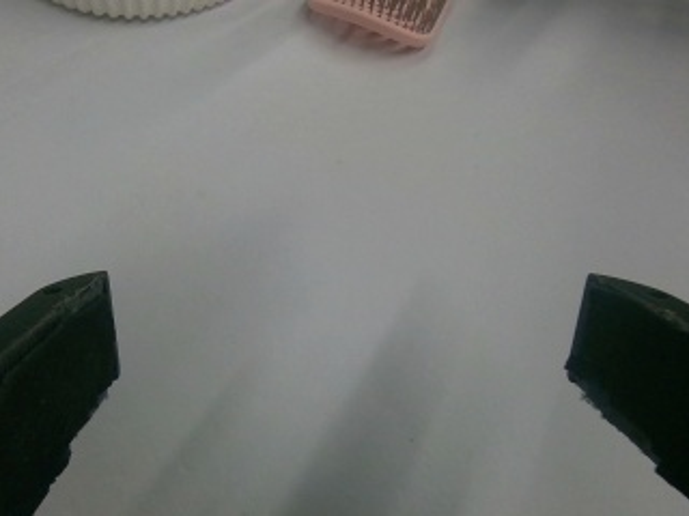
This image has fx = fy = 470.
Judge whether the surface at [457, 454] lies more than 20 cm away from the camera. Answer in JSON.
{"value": false}
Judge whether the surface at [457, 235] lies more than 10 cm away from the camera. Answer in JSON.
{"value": true}
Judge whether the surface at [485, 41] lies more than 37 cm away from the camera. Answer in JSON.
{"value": false}
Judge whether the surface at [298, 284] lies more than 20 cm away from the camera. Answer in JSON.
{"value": false}
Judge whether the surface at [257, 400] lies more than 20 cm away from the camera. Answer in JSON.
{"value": false}
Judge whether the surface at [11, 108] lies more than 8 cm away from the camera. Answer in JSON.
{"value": true}
